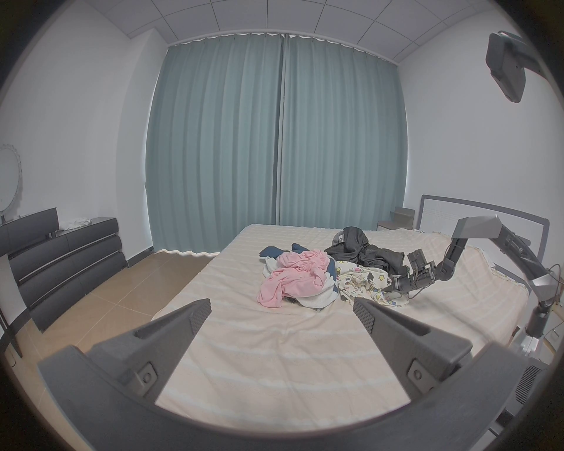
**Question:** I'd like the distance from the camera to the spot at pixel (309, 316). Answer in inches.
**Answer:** 16.3 in

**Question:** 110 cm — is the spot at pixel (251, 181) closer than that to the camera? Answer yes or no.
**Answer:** No

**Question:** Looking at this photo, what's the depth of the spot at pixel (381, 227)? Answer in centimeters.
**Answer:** 178.9 cm

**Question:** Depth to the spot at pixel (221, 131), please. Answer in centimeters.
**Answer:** 140.5 cm

